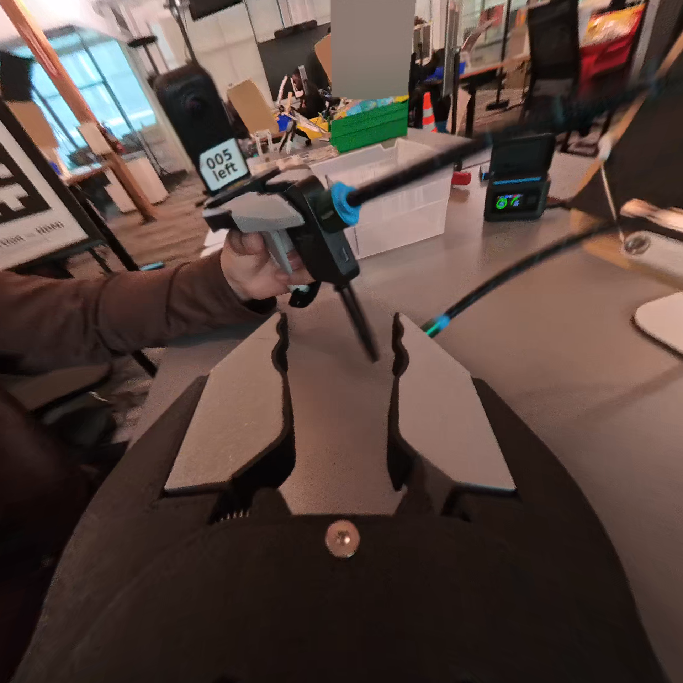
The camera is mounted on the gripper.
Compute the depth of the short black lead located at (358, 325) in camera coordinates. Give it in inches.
7.3
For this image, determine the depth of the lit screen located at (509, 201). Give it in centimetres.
39.9
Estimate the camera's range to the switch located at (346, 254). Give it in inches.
6.5
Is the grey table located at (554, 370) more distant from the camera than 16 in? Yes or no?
No.
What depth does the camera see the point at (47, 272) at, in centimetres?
66.1
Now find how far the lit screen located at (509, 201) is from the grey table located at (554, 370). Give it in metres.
0.285
